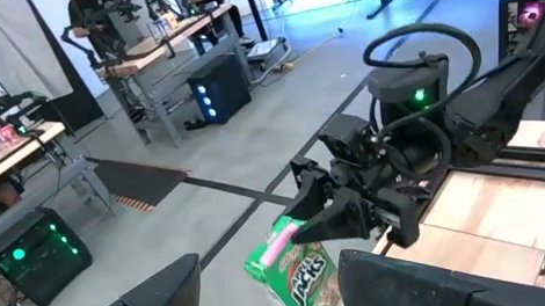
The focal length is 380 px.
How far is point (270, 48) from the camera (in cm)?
402.9
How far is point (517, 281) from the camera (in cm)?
50.5
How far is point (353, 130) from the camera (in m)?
0.382
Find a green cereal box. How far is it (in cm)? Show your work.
Position in the image: (292, 268)
Opposite edges: (277, 298), (325, 252)
Span in pixels = sqrt((325 - 277)^2 + (298 - 252)^2) = 66 px
Physical span: about 7.4 cm
Depth = focal length * physical span / span in pixels = 380 * 7.4 / 66 = 42.6 cm
